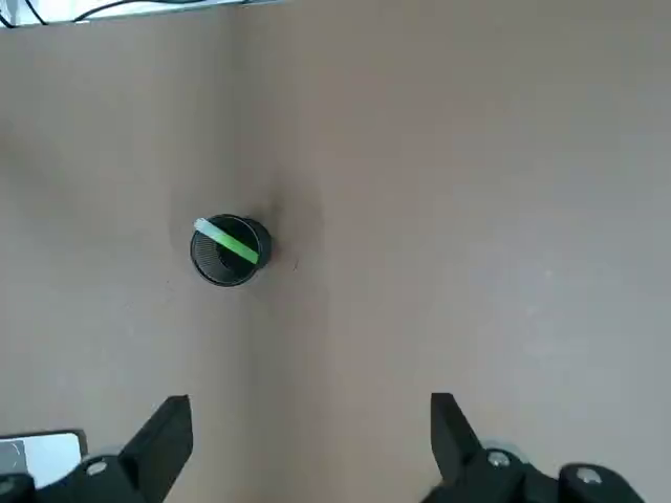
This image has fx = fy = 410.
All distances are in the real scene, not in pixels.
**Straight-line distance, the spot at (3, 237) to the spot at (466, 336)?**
70.8cm.

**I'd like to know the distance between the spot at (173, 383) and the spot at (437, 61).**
61.0cm.

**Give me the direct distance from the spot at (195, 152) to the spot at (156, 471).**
54.2cm.

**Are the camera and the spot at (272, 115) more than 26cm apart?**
Yes.

